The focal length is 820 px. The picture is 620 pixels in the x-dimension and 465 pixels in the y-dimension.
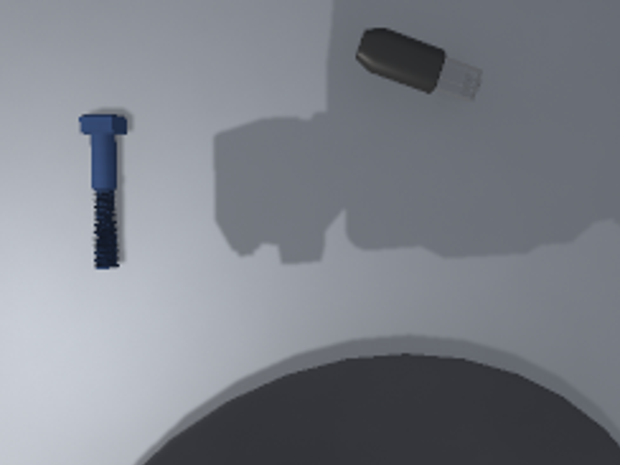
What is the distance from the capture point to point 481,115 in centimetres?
29.9

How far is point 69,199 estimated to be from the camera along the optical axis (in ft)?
0.943

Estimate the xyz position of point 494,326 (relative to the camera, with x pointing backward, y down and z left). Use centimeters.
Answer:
(-30.5, 3.6, -7.0)

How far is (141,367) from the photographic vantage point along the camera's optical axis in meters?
0.293

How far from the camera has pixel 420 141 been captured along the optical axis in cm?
29.7

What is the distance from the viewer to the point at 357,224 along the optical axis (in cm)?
29.7

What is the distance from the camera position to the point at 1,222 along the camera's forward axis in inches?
11.25

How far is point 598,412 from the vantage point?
0.311 metres

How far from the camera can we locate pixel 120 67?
286mm
